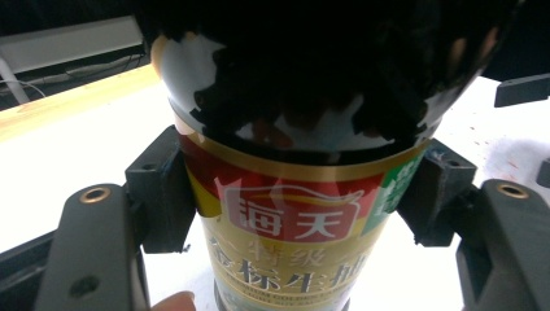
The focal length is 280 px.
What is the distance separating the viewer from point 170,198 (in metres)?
0.079

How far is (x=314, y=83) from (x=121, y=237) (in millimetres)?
51

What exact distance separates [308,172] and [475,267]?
0.172ft

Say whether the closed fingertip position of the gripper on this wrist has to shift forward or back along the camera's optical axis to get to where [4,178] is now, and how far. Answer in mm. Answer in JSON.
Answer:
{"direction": "forward", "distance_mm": 111}

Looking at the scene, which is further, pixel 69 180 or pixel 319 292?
pixel 69 180

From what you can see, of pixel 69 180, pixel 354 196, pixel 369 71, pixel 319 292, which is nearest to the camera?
pixel 369 71

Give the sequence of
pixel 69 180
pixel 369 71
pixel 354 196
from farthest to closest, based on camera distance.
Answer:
1. pixel 69 180
2. pixel 354 196
3. pixel 369 71

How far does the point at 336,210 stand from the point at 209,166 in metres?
0.032

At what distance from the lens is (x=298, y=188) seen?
63 millimetres

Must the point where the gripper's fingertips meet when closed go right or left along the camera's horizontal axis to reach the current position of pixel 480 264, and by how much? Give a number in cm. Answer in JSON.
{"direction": "right", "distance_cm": 4.8}

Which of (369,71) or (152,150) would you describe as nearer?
(369,71)

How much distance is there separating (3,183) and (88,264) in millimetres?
235

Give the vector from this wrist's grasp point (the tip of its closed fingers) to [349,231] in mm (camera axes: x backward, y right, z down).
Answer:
(34, 15, 25)

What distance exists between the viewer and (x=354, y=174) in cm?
6.1

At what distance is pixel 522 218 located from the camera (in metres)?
0.064

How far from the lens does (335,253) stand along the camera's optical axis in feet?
0.259

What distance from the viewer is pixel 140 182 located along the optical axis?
7.6 centimetres

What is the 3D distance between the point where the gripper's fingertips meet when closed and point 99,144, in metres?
0.292

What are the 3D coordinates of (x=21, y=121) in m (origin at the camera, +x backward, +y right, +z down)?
(-0.299, -0.272, -0.037)

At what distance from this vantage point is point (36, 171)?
9.42 inches

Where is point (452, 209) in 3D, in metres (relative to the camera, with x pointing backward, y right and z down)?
(-0.082, 0.052, 0.016)

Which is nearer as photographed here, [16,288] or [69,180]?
[16,288]

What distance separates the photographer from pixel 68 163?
0.266 m

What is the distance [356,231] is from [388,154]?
0.083 ft

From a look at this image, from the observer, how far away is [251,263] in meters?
0.085

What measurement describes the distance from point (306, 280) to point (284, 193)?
37mm

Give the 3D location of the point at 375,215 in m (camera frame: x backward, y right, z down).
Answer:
(-0.074, 0.026, 0.016)
